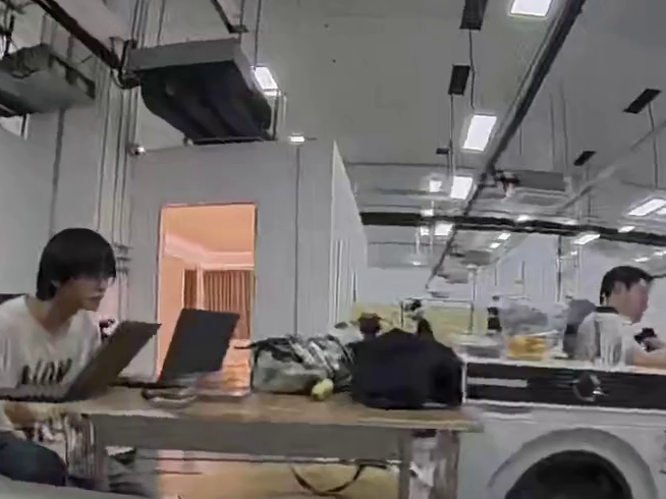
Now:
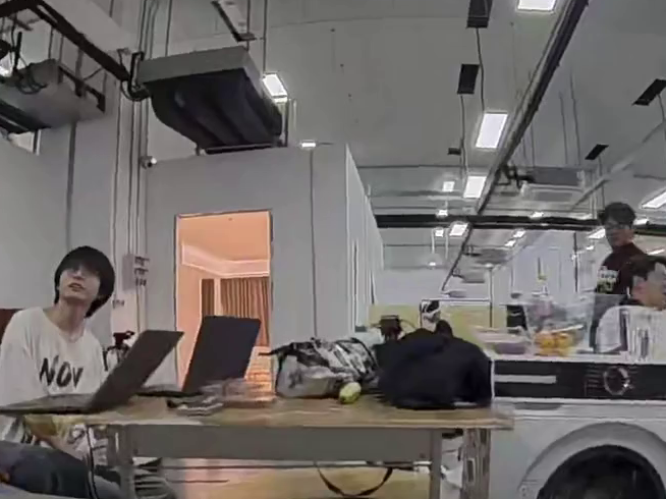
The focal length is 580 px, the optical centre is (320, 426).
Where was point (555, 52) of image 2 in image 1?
[547, 57]
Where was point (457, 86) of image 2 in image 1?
[448, 86]
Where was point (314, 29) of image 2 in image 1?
[307, 24]
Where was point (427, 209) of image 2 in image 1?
[413, 208]
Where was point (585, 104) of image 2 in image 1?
[574, 110]
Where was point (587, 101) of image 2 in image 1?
[576, 107]
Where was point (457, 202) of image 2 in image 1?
[443, 202]
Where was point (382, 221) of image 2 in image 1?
[367, 218]
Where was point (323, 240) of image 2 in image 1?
[307, 236]
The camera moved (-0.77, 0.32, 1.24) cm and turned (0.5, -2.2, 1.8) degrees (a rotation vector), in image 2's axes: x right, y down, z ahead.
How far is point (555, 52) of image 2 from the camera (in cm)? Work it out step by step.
In image 1: (547, 57)
Lens distortion: too large to triangulate
Estimated depth ≈ 436.2 cm
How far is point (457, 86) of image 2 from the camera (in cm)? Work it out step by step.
In image 1: (448, 86)
Lens distortion: too large to triangulate
Estimated depth ≈ 717.8 cm
